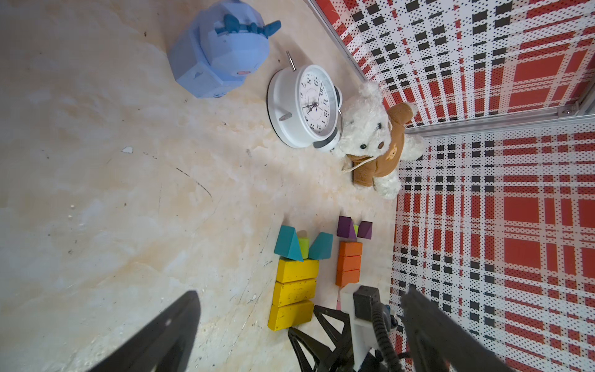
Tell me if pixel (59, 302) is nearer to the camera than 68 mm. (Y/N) N
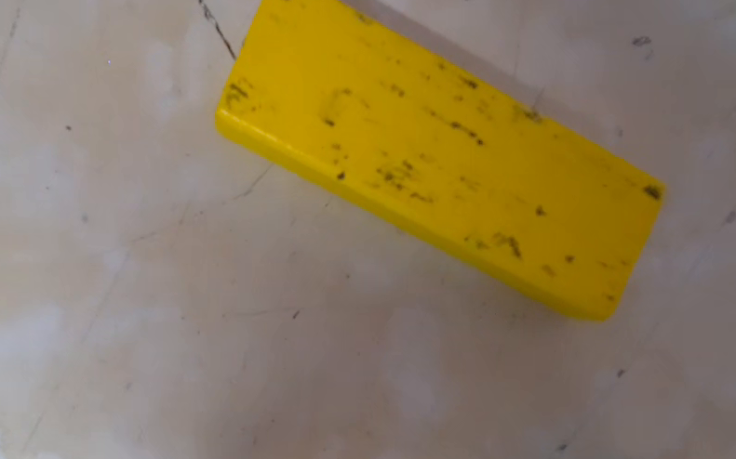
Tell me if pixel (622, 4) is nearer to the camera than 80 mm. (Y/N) N
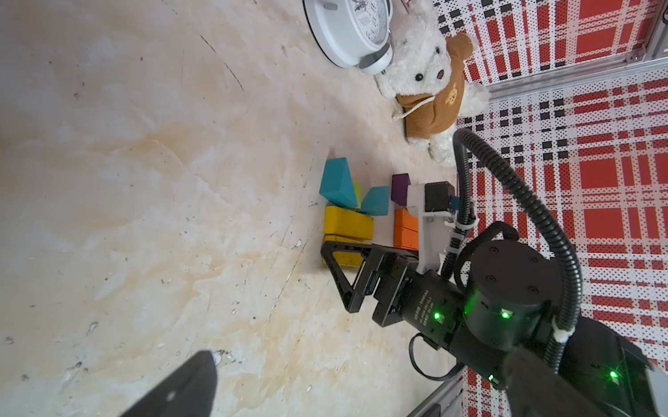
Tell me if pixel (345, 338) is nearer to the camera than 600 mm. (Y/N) Y
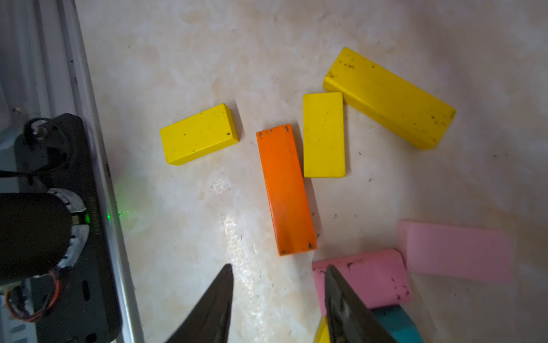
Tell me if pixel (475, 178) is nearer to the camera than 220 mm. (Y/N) Y
